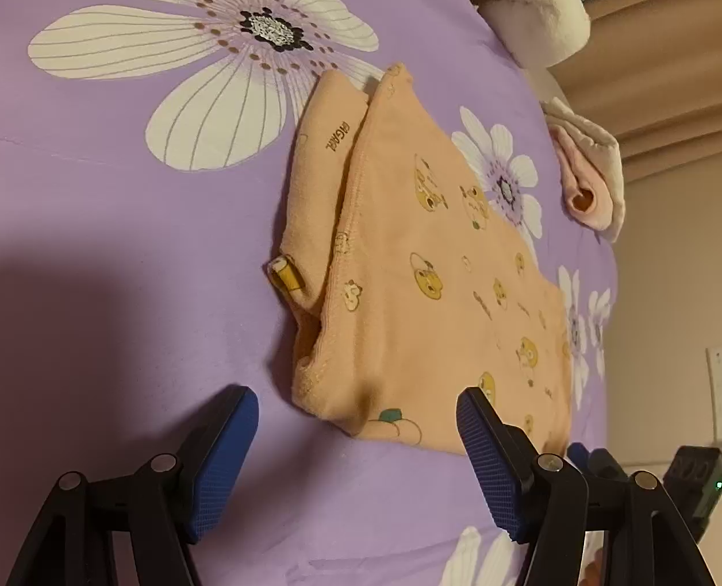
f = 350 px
Q: From the camera, how far is the spot at (161, 434)?
A: approximately 9.1 centimetres
Q: Depth estimate for the spot at (189, 461), please.
A: approximately 7.4 centimetres
Q: Can you tell if the spot at (463, 339) is closer to the camera than the spot at (639, 334)? Return a boolean.
A: true
Q: Quick one: how much further out is the spot at (353, 91) than the spot at (319, 154)?
A: approximately 4.0 centimetres
Q: Find the distance between the spot at (352, 254) and the camera.
A: approximately 14.6 centimetres
Q: Could you work out the distance between the spot at (161, 434) and the spot at (639, 334)?
A: approximately 147.4 centimetres
